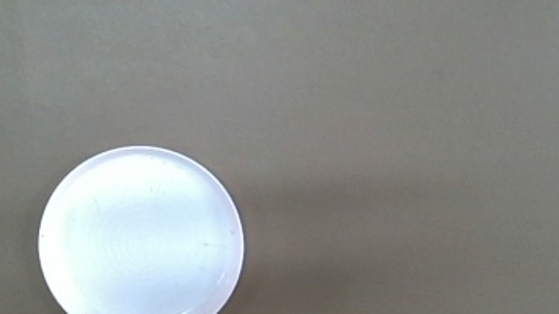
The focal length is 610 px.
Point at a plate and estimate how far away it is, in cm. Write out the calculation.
Pixel: (142, 240)
Edges: (38, 244), (242, 244)
Apparent size = 242 - 38 = 204 px
True size ~ 18.5 cm
Depth = focal length * true size / apparent size = 610 * 18.5 / 204 = 55.3 cm
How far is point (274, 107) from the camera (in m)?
0.550
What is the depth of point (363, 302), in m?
0.588
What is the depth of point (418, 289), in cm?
58.7
